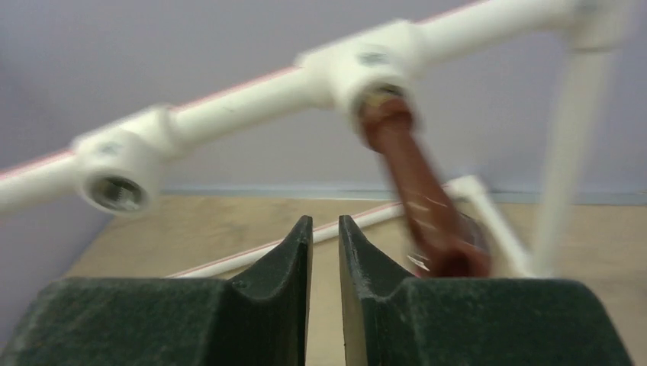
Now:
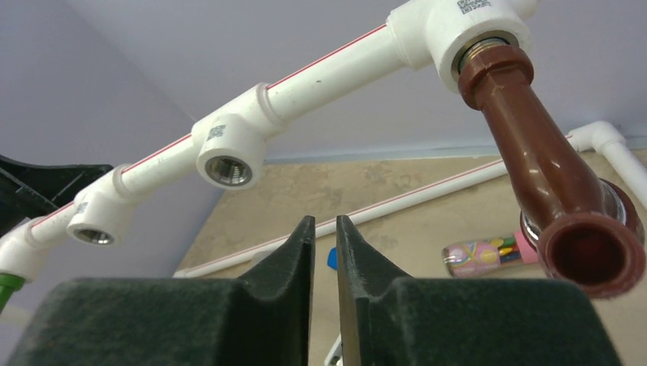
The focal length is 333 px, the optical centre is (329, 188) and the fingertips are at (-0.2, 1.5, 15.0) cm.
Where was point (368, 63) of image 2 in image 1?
[280, 100]
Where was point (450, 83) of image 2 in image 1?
[353, 125]
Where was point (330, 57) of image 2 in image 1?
[245, 90]
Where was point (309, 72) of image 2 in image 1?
[221, 101]
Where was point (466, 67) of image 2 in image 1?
[366, 113]
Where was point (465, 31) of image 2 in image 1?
[367, 82]
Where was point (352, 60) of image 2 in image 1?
[265, 95]
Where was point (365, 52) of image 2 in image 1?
[278, 89]
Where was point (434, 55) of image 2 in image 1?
[339, 99]
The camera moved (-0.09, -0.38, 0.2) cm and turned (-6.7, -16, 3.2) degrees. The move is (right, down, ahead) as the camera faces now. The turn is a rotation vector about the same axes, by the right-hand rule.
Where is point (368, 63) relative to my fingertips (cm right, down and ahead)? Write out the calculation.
In image 1: (280, 100)
Lens distortion: small
Without the rotation = (280, 100) rotated by (6.7, 16, -3.2) degrees = (367, 57)
Shift in y = 57 - 63 = -6 px, too small to triangulate
Depth ~ 17.5 cm
Right of the camera = (x - centre x) * depth / focal length = (368 - 329) * 17.5 / 333 = 2.0 cm
Down from the camera = (y - centre y) * depth / focal length = (63 - 188) * 17.5 / 333 = -6.6 cm
From the fingertips = (right, down, depth) - fingertips = (2.0, -6.6, 17.5) - (-0.2, 1.5, 15.0) = (2.2, -8.1, 2.5) cm
If I closed now, would that point be between the fingertips? no
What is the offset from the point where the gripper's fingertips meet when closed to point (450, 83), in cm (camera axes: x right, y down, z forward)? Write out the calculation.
In image 1: (353, 125)
Lens distortion: small
Without the rotation = (353, 125) rotated by (6.7, 16, -3.2) degrees = (448, 74)
Shift in y = 74 - 83 = -9 px, too small to triangulate
Depth ~ 15.1 cm
Right of the camera = (x - centre x) * depth / focal length = (450 - 329) * 15.1 / 333 = 5.5 cm
Down from the camera = (y - centre y) * depth / focal length = (83 - 188) * 15.1 / 333 = -4.8 cm
From the fingertips = (right, down, depth) - fingertips = (5.5, -4.8, 15.1) - (-0.2, 1.5, 15.0) = (5.7, -6.3, 0.1) cm
If I closed now, would that point be between the fingertips? no
